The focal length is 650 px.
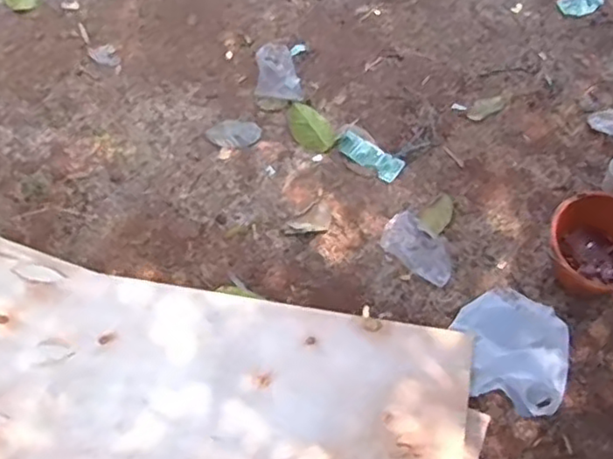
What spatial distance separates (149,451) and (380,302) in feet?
1.942

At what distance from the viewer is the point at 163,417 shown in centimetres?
137.7

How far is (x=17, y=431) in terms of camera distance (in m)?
1.386

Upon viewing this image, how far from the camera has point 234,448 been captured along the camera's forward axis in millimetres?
1328

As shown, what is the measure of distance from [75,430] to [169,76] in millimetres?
944

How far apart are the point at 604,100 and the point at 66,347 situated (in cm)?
151.3

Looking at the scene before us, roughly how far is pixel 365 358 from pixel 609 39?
3.980 ft

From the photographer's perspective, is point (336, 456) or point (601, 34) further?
point (601, 34)

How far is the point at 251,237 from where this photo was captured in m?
1.619

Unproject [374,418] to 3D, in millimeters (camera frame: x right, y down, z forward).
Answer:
(146, 398, 1356)

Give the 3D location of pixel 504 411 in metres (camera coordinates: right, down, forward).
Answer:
(0.440, 0.405, 1.395)

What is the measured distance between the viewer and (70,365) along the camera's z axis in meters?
1.443

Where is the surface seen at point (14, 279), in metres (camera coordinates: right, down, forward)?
(-0.642, 0.111, 1.538)

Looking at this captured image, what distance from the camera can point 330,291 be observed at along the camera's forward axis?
1.565 metres

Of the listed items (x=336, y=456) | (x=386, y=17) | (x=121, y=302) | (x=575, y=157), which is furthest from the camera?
(x=386, y=17)

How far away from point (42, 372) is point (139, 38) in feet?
3.111

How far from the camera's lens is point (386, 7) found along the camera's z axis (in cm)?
187.8

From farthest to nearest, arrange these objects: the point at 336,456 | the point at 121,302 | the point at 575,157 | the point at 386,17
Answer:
the point at 386,17 > the point at 575,157 > the point at 121,302 > the point at 336,456

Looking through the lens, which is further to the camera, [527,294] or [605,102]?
[605,102]

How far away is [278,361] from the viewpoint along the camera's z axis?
1.415 metres

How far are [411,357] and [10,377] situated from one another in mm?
845

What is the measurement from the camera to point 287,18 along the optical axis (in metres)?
1.887
